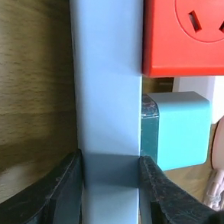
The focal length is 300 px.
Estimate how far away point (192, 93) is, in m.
0.168
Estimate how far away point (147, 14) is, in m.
0.111
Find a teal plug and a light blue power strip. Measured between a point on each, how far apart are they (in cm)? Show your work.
Teal plug: at (178, 131), depth ≈ 15.8 cm
Light blue power strip: at (105, 53), depth ≈ 11.7 cm
Difference in the image plane ≈ 4.8 cm
Depth difference = 15.8 - 11.7 = 4.1 cm
Distance = √(difference in the image plane² + depth difference²) = √(4.8² + 4.1²) = 6.3 cm
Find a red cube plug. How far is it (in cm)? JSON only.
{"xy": [211, 4], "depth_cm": 10.9}
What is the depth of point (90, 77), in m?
0.120
